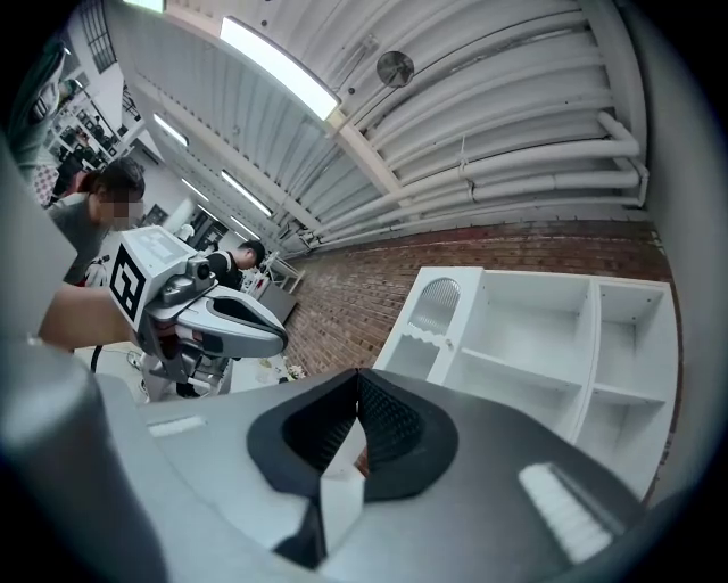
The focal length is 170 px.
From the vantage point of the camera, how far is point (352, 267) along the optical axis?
217.1cm

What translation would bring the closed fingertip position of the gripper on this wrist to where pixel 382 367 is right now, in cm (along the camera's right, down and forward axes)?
(9.4, 30.4, 61.3)

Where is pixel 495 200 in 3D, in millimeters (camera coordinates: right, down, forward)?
(892, -577, 926)

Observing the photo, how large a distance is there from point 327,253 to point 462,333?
285.2cm

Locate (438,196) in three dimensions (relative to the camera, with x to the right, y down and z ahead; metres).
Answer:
(0.568, -0.680, 1.156)

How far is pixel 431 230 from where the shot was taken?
1511 millimetres

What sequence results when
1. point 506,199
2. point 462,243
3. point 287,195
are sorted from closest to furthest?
point 506,199, point 462,243, point 287,195

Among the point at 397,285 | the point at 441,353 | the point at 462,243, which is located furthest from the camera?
the point at 397,285

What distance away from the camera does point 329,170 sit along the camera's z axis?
6.259 ft

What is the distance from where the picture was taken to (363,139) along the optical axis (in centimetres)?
130.2

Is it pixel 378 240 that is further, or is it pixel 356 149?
pixel 378 240

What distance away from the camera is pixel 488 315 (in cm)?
74.5

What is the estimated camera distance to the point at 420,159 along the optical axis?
51.23 inches

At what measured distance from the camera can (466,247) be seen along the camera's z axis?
113.8 cm

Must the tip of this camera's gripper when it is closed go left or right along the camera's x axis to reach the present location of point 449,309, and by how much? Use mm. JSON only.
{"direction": "right", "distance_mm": 365}

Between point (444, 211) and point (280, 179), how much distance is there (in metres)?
2.665

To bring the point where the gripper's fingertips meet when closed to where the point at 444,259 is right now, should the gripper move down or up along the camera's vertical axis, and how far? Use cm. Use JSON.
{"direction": "up", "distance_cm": 26.3}

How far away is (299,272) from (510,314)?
11.524 ft

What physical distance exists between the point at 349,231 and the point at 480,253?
5.138ft

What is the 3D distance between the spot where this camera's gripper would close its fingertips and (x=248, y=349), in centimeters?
10.0

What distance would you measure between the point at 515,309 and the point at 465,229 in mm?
810

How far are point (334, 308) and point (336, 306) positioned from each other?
0.019 metres

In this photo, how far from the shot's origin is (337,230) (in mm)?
2428

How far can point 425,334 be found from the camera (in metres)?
0.667

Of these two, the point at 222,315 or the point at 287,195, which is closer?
the point at 222,315

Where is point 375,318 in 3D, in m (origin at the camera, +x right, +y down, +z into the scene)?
(0.105, 0.263, 1.409)

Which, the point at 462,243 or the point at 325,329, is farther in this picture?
the point at 325,329
